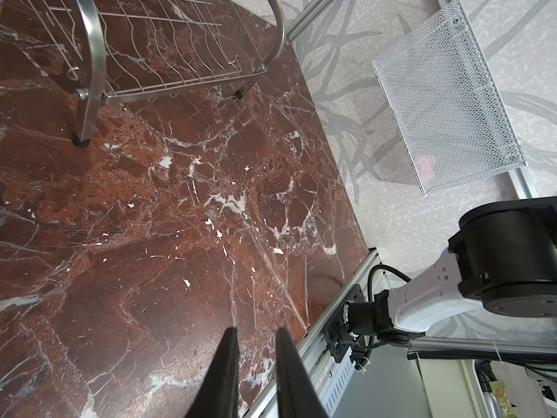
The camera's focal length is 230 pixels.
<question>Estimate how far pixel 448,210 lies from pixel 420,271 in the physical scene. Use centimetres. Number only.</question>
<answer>19.0</answer>
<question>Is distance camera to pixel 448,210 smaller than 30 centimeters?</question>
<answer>no</answer>
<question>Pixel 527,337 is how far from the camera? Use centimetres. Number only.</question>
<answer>64.9</answer>
